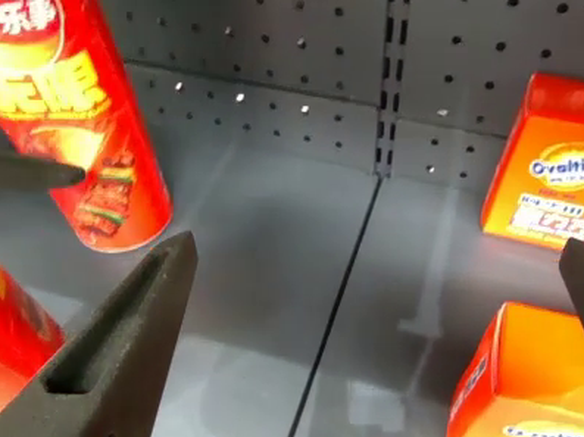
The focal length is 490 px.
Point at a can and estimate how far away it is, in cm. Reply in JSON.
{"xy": [31, 46], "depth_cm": 20.8}
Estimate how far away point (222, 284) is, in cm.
32.4
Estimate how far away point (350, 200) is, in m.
0.37
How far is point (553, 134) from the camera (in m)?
0.27
